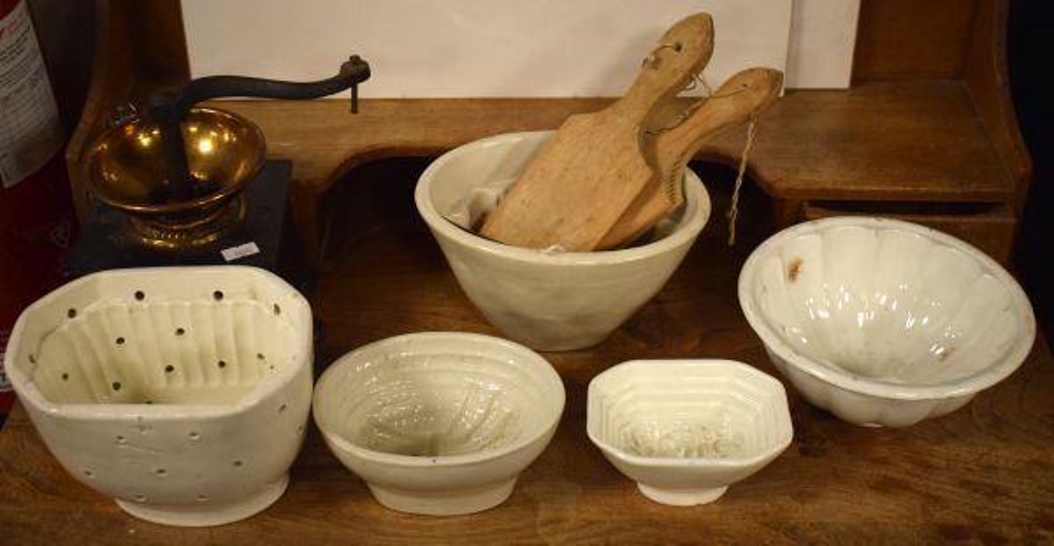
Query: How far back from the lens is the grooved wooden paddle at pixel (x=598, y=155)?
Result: 1385 mm
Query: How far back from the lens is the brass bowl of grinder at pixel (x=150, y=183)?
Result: 1395 mm
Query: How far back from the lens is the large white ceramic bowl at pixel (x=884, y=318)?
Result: 1436 mm
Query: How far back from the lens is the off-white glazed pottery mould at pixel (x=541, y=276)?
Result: 1348 mm
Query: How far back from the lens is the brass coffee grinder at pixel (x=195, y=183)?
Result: 1397 mm
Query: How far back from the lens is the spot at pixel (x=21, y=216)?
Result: 1596 mm
